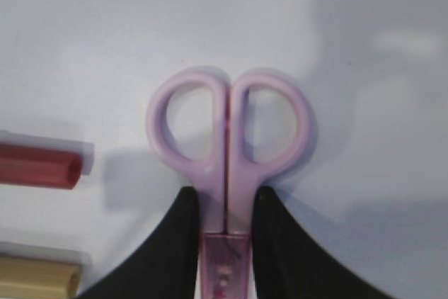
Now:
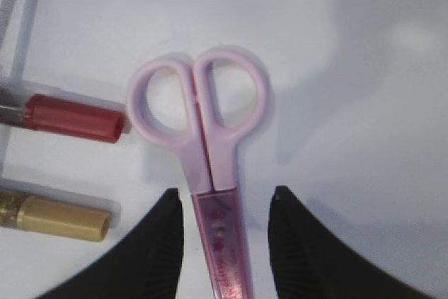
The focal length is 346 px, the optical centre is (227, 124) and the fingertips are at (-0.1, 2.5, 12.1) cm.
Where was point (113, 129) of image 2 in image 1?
[66, 174]
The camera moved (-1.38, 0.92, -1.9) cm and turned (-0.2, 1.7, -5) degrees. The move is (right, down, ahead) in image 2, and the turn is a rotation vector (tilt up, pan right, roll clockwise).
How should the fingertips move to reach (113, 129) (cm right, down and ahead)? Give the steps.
Same point in image 1: (66, 174)
Lens distortion: small
With the camera's turn undone = (66, 174) rotated by (0.2, -1.7, 5) degrees = (50, 159)
Disparity in x = 50 - 113 = -63 px
Pixels from centre = 50 - 227 = -177 px
Depth = (focal length · move right - pixels from centre · move ahead) / disparity = (346 · (-1.38) - (-177) · (-1.9)) / (-63) = (-477.48 - 336.3) / (-63) = -813.78 / (-63) = 12.9 cm
Right of the camera = (x - centre x) · depth / focal length = (113 - 227) · 12.9 / 346 = -4.3 cm
Down from the camera = (y - centre y) · depth / focal length = (129 - 124) · 12.9 / 346 = 0.2 cm
From the fingertips = (right, down, depth) - fingertips = (-4.3, 0.2, 12.9) - (-0.1, 2.5, 12.1) = (-4.2, -2.3, 0.8) cm
Would closing now pinch that exact spot? no
